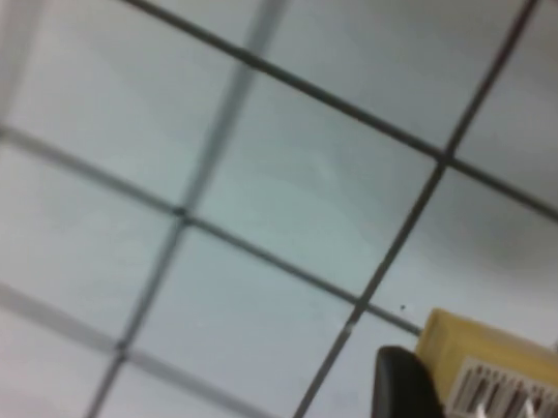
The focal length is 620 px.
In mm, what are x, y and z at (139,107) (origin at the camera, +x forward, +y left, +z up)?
(190, 43, 31)

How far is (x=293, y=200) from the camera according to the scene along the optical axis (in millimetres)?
197

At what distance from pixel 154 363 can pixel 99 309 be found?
0.088 feet

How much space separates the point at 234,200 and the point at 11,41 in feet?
0.26

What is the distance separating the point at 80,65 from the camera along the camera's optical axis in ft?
0.61

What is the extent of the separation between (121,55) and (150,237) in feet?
0.19

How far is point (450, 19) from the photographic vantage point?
0.18 meters

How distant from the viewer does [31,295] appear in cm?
20.7

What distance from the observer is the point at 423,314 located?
20.6 centimetres

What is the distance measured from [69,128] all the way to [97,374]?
8.7 centimetres

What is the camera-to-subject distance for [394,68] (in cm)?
18.7

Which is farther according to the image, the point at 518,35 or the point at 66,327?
the point at 66,327

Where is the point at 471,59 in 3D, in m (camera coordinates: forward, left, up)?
(0.187, -0.056, 0.044)

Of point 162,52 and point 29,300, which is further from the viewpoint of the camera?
point 29,300

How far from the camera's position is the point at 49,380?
0.715ft

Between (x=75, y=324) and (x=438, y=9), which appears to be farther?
(x=75, y=324)

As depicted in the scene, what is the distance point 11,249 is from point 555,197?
0.17 meters

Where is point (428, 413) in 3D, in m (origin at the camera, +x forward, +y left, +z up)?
(0.091, -0.021, -0.029)

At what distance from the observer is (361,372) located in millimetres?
213

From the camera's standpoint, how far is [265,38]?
185 millimetres

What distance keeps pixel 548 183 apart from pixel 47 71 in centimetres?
15.5
